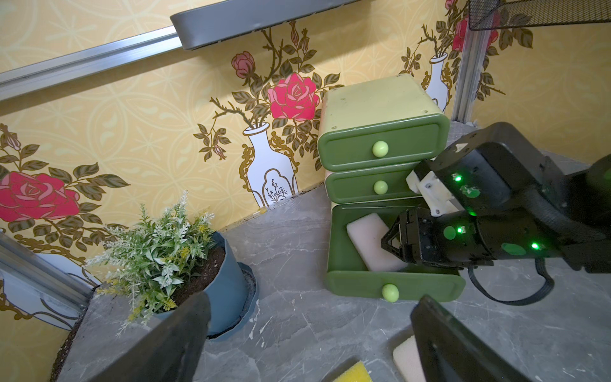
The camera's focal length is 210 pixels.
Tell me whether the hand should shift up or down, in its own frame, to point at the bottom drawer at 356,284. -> down
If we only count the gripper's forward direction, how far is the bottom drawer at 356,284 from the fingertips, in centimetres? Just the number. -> 15.1
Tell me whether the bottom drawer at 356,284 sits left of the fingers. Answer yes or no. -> no
